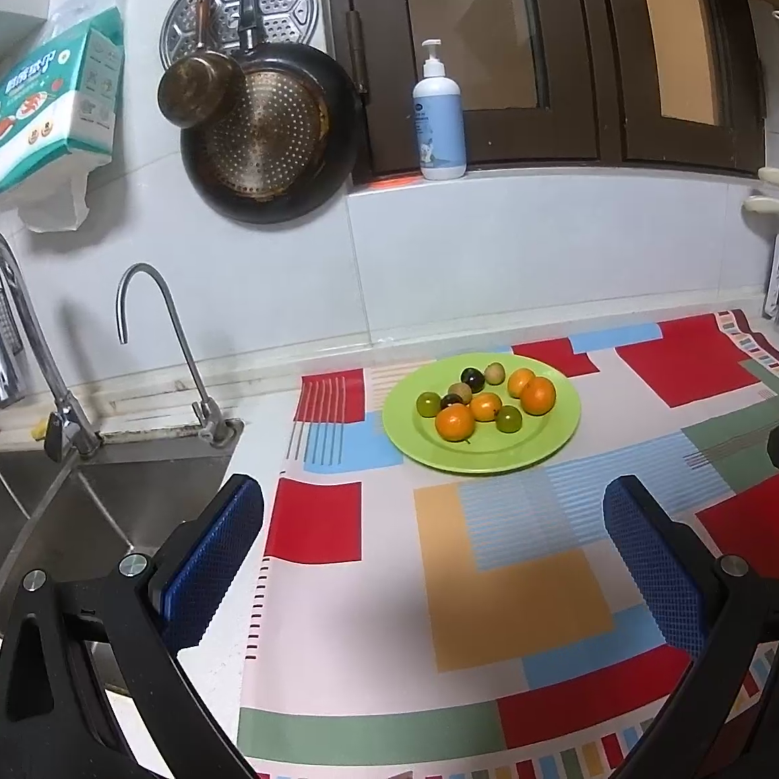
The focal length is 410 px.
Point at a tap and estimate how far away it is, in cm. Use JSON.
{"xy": [219, 430], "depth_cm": 48.8}
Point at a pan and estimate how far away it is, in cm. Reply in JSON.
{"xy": [278, 156], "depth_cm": 39.5}
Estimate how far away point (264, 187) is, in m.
0.412
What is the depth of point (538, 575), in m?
0.278
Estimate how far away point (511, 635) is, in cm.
23.7
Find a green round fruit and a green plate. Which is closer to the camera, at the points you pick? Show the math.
Green round fruit: at (428, 403), depth ~ 45.5 cm
Green plate: at (492, 451), depth ~ 40.0 cm
Depths: 40.0 < 45.5
Closer to the camera: green plate
